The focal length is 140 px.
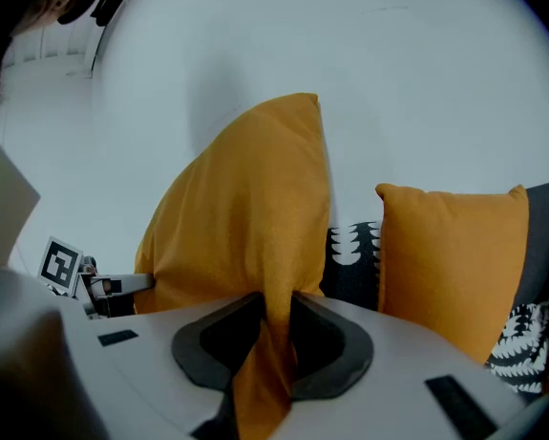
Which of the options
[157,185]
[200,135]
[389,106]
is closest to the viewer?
[389,106]

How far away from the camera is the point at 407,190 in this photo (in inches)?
4.89

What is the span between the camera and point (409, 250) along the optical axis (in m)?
0.11

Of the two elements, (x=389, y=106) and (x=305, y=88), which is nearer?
(x=389, y=106)

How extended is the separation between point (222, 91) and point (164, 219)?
0.29m

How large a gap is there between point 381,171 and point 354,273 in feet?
0.55

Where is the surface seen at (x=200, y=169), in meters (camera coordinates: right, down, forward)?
(-0.112, -0.077, 0.201)

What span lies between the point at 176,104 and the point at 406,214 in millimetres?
568

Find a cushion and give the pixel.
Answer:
(265, 358)

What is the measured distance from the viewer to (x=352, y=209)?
0.770 feet

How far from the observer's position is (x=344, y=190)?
23.0 centimetres

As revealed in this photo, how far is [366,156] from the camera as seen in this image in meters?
0.20

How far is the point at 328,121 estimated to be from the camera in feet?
0.65

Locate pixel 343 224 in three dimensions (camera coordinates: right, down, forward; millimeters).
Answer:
(126, 8, 248)

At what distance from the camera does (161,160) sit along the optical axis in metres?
0.42

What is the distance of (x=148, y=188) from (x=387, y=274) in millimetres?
834

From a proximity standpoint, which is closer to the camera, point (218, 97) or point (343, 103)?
point (343, 103)

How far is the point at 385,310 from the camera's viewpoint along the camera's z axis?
13.3cm
